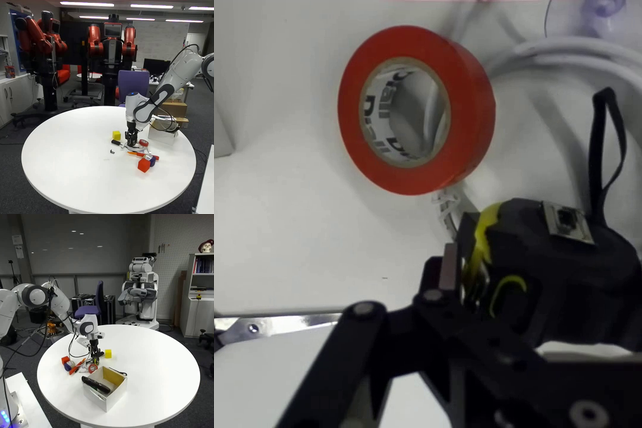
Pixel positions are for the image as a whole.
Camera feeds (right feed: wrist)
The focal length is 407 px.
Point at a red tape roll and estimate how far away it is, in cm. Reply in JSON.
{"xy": [475, 119], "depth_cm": 15.4}
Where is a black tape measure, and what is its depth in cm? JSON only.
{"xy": [558, 267], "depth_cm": 14.4}
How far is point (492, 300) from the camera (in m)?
0.144
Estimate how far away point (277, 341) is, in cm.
24.1
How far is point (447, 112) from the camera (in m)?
0.156
